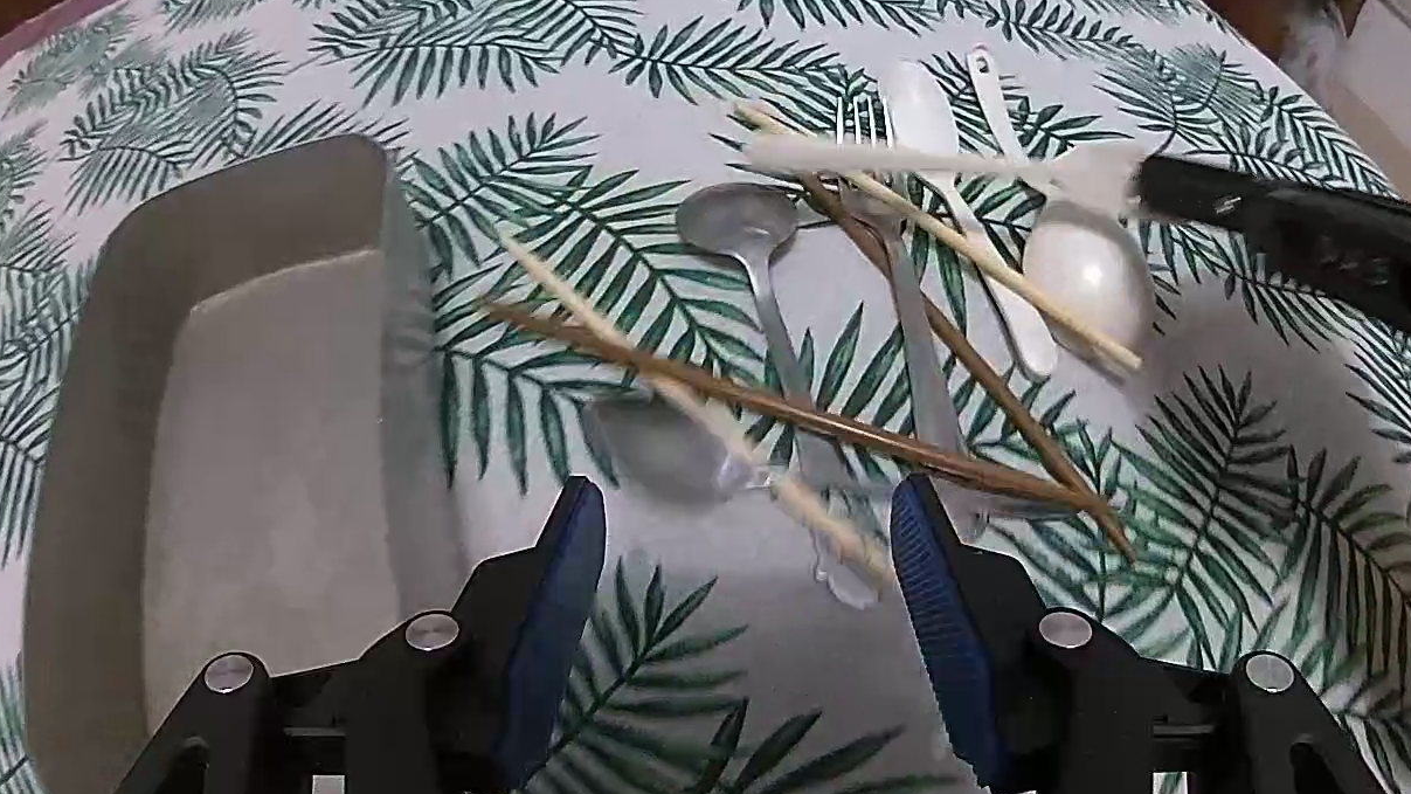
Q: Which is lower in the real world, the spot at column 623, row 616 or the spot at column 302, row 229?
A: The spot at column 623, row 616.
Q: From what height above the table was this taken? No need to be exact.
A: Roughly 0.19m.
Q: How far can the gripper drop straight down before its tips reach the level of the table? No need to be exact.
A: Roughly 0.06m.
